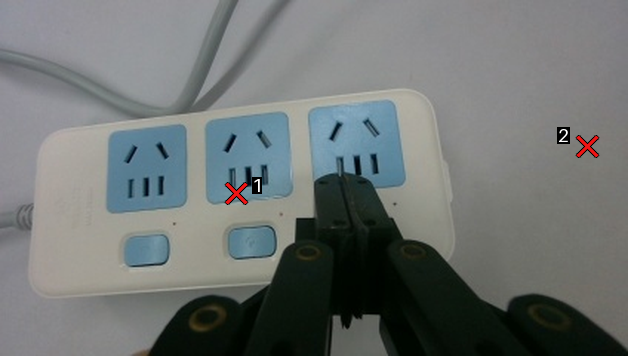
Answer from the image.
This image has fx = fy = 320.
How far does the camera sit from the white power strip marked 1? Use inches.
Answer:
4.9
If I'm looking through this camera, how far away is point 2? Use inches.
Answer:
5.9
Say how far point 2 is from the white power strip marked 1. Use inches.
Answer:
6.4
